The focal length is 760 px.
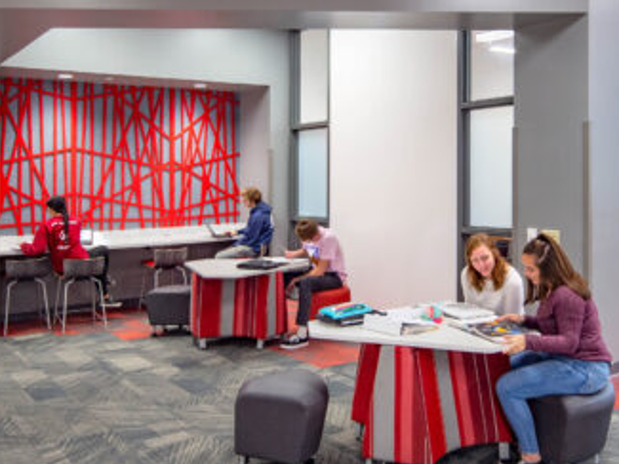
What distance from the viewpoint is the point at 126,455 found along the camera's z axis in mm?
4408

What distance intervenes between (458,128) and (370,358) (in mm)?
3455

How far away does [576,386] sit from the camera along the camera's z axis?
3879mm

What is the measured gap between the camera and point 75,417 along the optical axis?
5.08 metres

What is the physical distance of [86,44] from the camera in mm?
8206

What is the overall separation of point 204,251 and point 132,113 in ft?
6.60

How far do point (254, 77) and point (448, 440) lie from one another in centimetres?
639

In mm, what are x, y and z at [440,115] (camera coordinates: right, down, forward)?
(1268, -1131, 7187)

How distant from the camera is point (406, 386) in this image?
3.97 metres

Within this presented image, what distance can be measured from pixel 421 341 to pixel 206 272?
3106mm

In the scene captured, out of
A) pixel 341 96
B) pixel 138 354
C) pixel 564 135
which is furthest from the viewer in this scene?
pixel 341 96

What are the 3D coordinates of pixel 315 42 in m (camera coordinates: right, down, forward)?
(0.08, -2.36, 9.29)

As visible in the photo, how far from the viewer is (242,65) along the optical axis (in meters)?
9.41

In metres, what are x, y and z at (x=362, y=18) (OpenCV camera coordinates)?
(0.39, -1.54, 5.33)

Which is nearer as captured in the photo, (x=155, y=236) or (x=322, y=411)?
(x=322, y=411)

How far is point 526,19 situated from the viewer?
5449mm

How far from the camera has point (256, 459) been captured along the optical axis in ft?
14.1

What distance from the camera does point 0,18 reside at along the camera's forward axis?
5243 millimetres

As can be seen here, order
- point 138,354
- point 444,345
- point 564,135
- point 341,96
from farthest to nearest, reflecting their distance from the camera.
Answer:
point 341,96 > point 138,354 > point 564,135 > point 444,345

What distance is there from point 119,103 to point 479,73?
4.76 m

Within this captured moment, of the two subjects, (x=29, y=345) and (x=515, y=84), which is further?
(x=29, y=345)

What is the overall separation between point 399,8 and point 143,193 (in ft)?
18.4
